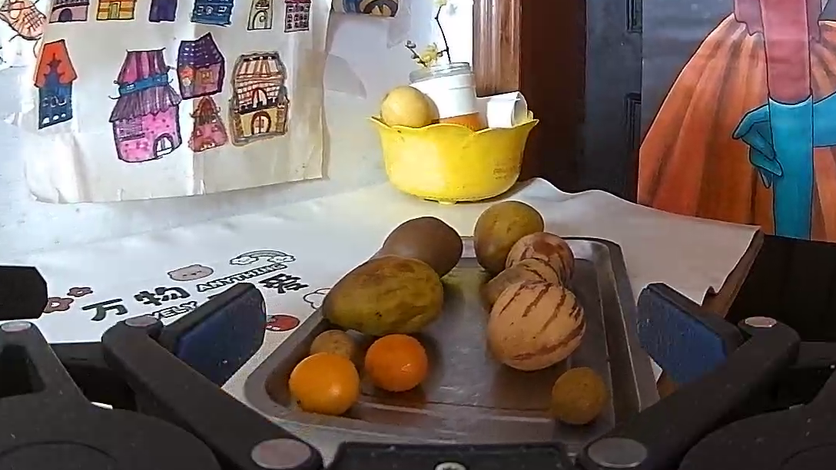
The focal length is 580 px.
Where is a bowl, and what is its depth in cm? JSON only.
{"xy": [442, 163], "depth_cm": 65.3}
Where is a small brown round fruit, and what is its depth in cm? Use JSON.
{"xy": [578, 395], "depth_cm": 24.6}
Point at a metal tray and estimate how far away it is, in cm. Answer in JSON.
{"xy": [472, 398], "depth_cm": 27.8}
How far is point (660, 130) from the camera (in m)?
0.90
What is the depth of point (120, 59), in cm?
48.8
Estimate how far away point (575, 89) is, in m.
0.95
